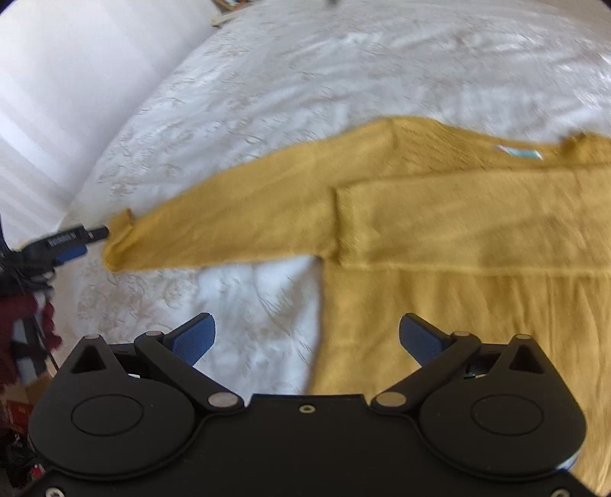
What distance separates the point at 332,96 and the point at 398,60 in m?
0.129

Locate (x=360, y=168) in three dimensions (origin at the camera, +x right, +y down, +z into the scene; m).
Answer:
(0.052, -0.085, 0.278)

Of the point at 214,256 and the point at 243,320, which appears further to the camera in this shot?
the point at 214,256

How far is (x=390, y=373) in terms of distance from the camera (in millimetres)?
189

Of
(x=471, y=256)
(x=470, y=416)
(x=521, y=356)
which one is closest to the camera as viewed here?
(x=470, y=416)

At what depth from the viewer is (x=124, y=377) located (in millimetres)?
56

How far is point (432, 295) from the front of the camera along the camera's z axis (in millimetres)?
203

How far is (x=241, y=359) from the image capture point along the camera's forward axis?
0.234 metres

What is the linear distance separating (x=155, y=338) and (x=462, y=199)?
0.814 feet

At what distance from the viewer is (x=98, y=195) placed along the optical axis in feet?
1.396

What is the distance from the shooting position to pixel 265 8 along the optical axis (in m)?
0.640

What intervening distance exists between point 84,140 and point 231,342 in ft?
4.067

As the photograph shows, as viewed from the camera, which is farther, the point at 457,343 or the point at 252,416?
the point at 457,343

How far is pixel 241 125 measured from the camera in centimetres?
37.9

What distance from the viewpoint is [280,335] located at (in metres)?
0.233

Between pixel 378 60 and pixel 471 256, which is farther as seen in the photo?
pixel 378 60

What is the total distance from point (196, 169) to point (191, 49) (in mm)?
1370

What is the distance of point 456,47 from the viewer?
0.323 metres

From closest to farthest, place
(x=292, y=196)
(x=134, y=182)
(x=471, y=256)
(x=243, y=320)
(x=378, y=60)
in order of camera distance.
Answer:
1. (x=471, y=256)
2. (x=243, y=320)
3. (x=292, y=196)
4. (x=378, y=60)
5. (x=134, y=182)

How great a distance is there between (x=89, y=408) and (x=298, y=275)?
21.7cm

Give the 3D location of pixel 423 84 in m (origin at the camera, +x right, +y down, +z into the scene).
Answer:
(0.148, -0.216, 0.301)

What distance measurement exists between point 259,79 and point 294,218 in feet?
1.095

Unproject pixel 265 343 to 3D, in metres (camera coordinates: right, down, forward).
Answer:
(-0.038, 0.079, 0.233)
